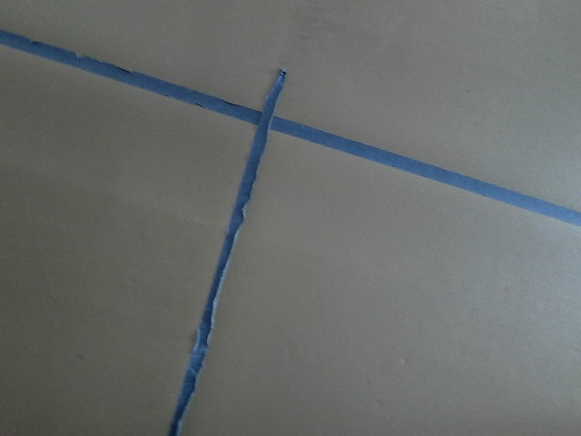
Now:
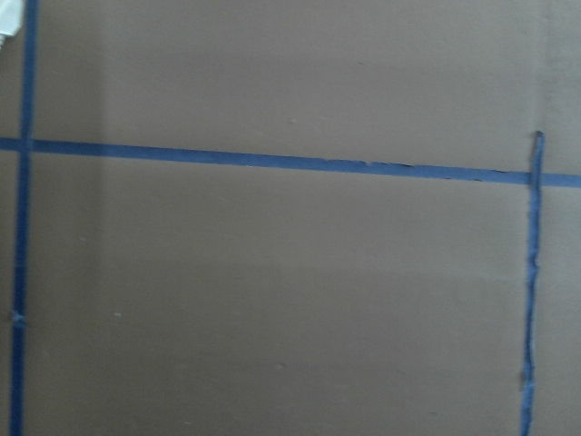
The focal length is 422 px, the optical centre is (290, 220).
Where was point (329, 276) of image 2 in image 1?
[0, 170]
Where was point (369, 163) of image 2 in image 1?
[79, 56]
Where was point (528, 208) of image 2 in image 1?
[249, 150]
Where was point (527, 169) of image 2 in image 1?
[259, 107]
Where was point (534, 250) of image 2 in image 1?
[244, 198]
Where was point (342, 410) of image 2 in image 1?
out of view
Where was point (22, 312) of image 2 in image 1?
out of view
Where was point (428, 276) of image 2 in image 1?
[114, 197]
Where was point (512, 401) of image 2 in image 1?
[177, 363]
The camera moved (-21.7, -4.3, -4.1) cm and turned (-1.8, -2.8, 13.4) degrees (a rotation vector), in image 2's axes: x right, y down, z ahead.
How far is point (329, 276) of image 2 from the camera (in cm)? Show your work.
Same point in image 1: (0, 170)
Lens distortion: small
Without the rotation = (0, 170) rotated by (1.8, 2.8, -13.4) degrees = (24, 223)
Disparity in x = 24 − 329 = -305 px
Pixels from centre = 24 − 290 = -266 px
Depth = (focal length × move right − pixels from centre × move ahead) / disparity = (422 × (-21.7) − (-266) × (-4.1)) / (-305) = (-9157.4 − 1090.6) / (-305) = -10248 / (-305) = 33.6 cm
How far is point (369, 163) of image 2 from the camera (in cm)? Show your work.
Same point in image 1: (79, 56)
Lens distortion: small
Without the rotation = (79, 56) rotated by (1.8, 2.8, -13.4) degrees = (69, 96)
Disparity in x = 69 − 369 = -300 px
Pixels from centre = 69 − 290 = -221 px
Depth = (focal length × move right − pixels from centre × move ahead) / disparity = (422 × (-21.7) − (-221) × (-4.1)) / (-300) = (-9157.4 − 906.1) / (-300) = -10063.5 / (-300) = 33.5 cm
